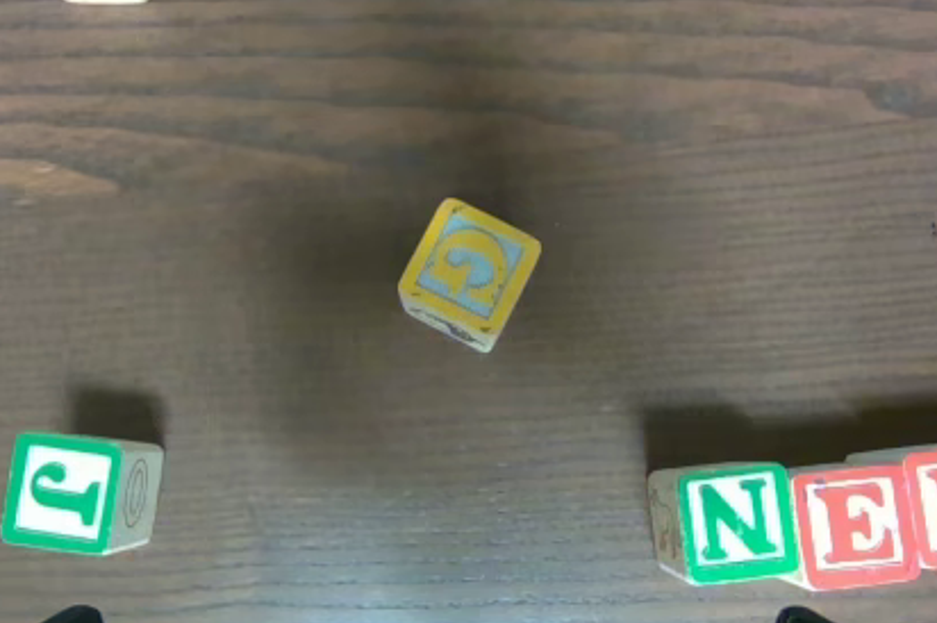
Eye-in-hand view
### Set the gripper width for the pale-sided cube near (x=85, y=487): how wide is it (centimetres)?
3.8

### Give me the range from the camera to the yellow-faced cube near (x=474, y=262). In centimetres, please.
19.9

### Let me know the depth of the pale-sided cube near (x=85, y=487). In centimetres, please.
19.7

